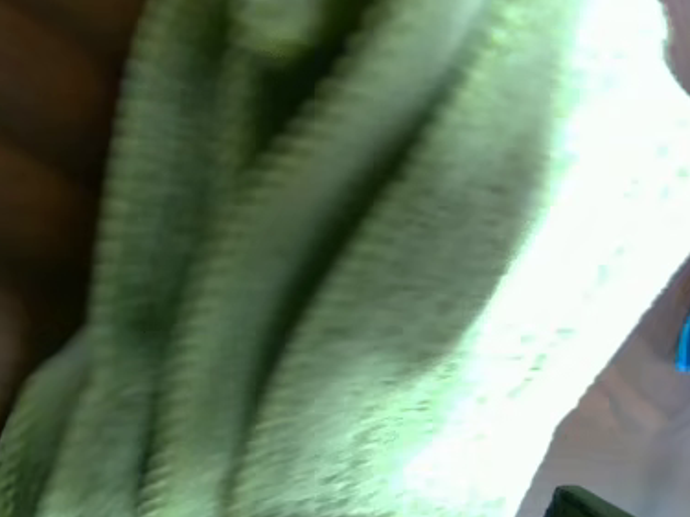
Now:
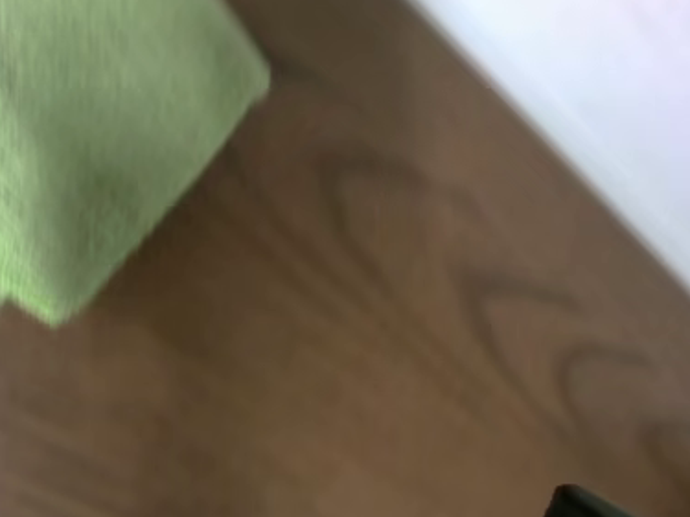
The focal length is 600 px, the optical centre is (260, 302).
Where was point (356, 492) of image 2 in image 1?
out of view
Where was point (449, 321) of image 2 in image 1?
out of view
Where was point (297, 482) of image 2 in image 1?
out of view
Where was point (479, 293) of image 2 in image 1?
out of view
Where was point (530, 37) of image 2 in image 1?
out of view
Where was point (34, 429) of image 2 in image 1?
out of view
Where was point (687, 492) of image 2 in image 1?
out of view
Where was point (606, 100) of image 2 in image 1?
out of view
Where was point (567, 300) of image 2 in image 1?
out of view
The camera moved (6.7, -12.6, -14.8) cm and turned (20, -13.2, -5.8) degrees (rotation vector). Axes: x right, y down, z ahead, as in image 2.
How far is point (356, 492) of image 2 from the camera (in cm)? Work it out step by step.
In image 1: out of view, so can't triangulate
Depth by eye ≈ 30.2 cm
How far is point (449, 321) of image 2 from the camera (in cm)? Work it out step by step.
In image 1: out of view, so can't triangulate
Depth by eye ≈ 32.4 cm
